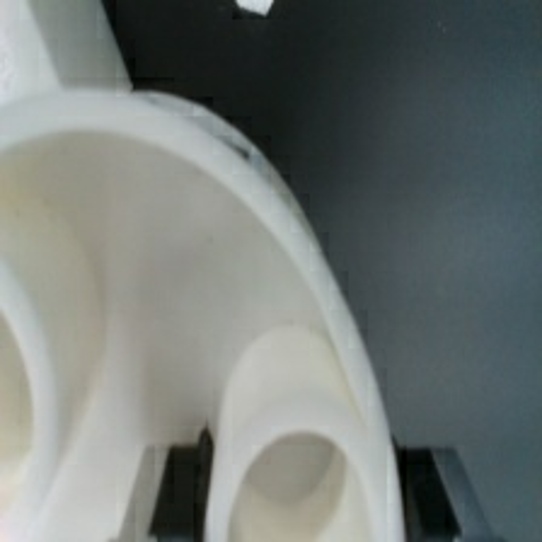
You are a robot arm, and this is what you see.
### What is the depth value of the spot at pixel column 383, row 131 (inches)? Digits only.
6.0

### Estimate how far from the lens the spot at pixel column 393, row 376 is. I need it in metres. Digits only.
0.169

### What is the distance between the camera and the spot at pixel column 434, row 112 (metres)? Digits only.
0.152

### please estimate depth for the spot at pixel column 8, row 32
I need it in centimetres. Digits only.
11.6

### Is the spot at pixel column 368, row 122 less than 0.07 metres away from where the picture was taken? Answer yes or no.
no

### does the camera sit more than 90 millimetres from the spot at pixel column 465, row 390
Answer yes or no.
yes

